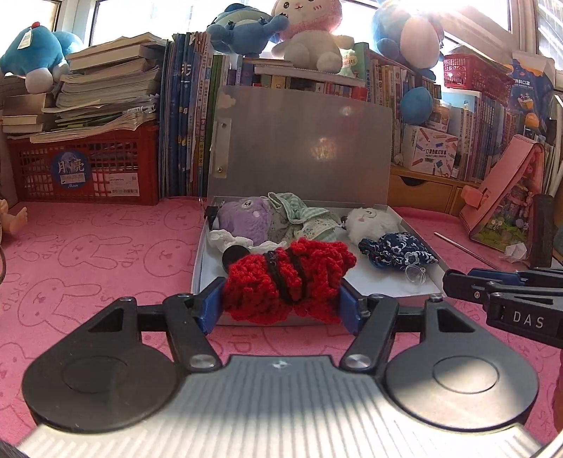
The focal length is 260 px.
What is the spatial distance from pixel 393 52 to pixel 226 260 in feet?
1.698

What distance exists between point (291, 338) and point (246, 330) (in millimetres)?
40

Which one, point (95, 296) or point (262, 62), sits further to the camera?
point (262, 62)

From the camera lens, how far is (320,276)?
0.431 feet

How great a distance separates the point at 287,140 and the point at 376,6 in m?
0.473

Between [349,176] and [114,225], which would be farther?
[349,176]

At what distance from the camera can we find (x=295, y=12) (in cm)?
41.6

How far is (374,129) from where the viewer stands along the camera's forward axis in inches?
17.13

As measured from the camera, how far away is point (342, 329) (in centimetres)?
23.0

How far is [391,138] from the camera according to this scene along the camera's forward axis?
0.438 meters

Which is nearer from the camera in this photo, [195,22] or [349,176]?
[349,176]

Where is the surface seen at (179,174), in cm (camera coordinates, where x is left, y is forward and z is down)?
(18.0, 43.6, -8.3)

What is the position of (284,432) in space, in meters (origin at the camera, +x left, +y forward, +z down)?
(-0.001, 0.038, 0.040)

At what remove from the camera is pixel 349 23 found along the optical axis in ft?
1.547

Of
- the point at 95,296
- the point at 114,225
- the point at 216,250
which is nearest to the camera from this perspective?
the point at 95,296

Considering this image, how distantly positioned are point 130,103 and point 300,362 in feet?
1.349

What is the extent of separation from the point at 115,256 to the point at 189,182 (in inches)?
8.01

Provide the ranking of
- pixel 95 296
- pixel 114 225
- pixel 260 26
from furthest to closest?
pixel 260 26, pixel 114 225, pixel 95 296

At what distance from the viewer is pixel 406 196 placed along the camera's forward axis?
19.94 inches

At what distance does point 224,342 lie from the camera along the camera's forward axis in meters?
0.203

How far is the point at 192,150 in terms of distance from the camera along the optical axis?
16.50 inches

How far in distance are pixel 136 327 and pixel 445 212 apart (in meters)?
0.631

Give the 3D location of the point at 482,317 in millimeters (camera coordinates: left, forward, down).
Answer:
(-257, 247, 122)
